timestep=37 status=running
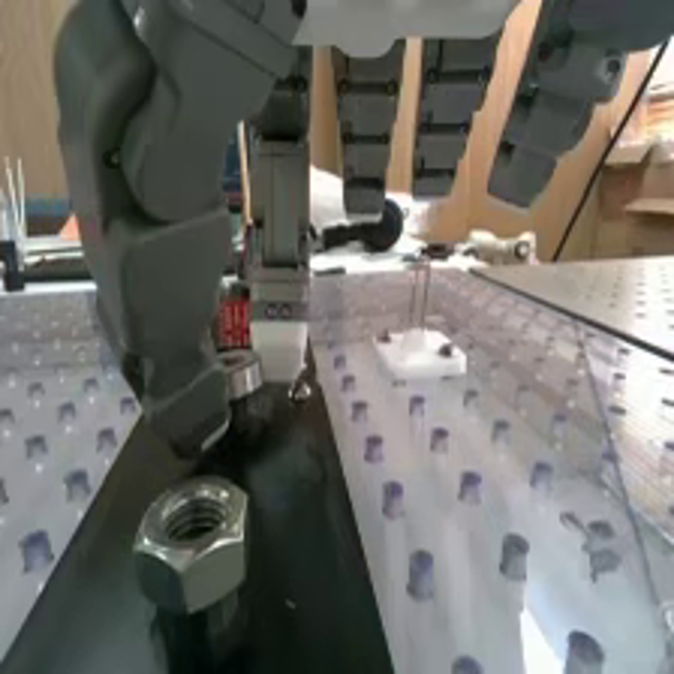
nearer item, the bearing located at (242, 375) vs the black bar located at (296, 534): The black bar.
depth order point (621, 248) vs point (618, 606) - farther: Point (621, 248).
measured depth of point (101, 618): 7.9 cm.
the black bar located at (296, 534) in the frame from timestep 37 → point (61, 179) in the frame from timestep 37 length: 281.8 cm.
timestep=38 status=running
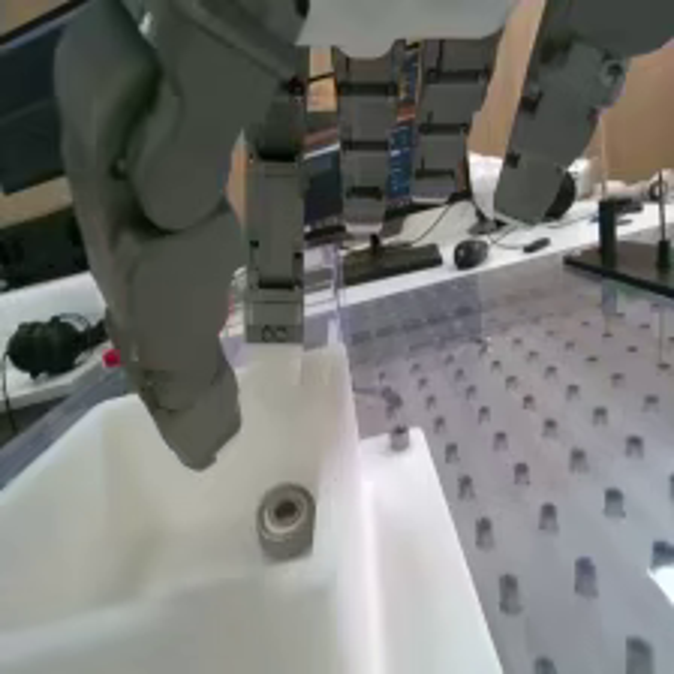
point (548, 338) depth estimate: 28.5 cm.
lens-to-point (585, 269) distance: 39.5 cm.
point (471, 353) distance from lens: 29.0 cm.
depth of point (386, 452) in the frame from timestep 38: 19.0 cm.
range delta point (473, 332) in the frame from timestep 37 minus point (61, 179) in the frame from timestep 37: -207.2 cm.
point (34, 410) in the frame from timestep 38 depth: 78.4 cm.
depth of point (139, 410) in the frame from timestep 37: 17.1 cm.
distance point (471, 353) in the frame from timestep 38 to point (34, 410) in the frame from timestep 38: 84.6 cm.
